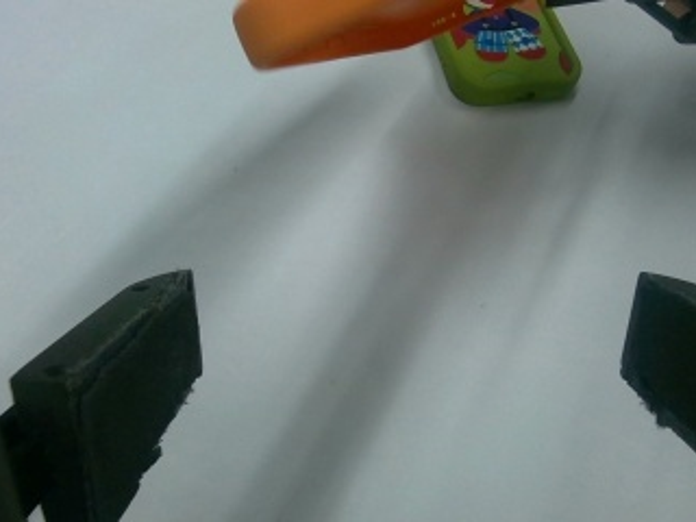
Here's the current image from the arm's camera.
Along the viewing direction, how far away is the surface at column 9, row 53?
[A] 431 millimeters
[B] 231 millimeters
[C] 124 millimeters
B
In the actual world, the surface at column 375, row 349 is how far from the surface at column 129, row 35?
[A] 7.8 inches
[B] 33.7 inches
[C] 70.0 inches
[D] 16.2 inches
A
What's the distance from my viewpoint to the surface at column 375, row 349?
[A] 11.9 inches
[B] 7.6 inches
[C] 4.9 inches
B
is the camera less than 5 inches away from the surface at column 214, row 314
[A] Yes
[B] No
B
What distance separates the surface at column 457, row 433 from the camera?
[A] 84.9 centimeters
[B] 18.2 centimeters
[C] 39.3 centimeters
B
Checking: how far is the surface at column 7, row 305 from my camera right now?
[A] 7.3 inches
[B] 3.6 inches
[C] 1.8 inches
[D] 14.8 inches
A
